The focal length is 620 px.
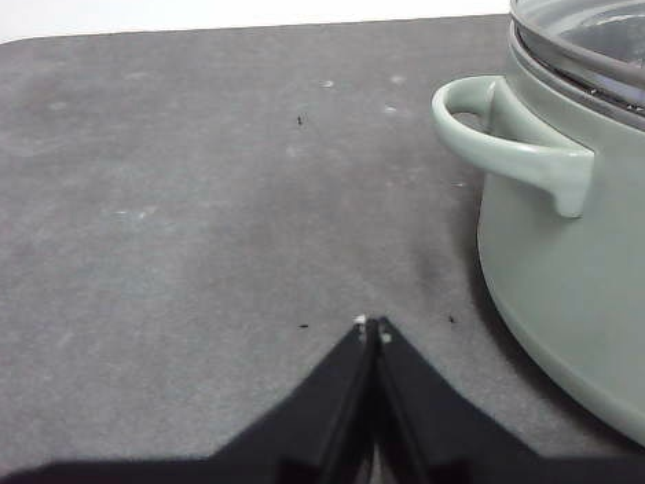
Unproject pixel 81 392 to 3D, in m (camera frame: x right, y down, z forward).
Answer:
(-0.105, 0.066, 0.288)

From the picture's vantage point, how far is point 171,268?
35.7 centimetres

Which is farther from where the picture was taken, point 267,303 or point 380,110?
point 380,110

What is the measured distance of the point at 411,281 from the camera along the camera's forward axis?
333 millimetres

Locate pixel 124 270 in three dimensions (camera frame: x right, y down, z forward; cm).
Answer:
(-11.0, 1.5, 36.0)

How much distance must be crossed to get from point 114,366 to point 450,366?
15.4 cm

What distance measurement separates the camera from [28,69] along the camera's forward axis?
65.5 cm

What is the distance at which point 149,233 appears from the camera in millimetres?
390

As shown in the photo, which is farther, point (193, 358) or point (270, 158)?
point (270, 158)

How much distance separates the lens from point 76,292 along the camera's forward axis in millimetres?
347

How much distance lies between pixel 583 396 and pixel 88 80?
54.9 centimetres

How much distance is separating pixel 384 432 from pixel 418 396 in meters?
0.018

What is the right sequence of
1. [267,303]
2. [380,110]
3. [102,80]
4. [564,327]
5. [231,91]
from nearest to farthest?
[564,327] < [267,303] < [380,110] < [231,91] < [102,80]

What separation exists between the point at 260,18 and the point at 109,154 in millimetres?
335

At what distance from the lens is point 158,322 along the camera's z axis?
0.322 meters

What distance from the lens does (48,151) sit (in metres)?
0.491

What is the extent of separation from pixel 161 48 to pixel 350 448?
66.7cm

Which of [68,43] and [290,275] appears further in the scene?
[68,43]

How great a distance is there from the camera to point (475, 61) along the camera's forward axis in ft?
1.967

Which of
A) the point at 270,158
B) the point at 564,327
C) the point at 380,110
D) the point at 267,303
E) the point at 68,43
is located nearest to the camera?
the point at 564,327

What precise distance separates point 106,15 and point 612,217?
26.98 inches

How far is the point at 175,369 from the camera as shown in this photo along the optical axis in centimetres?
29.6

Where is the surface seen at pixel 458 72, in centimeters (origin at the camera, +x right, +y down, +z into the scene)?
(12.9, -16.1, 57.8)
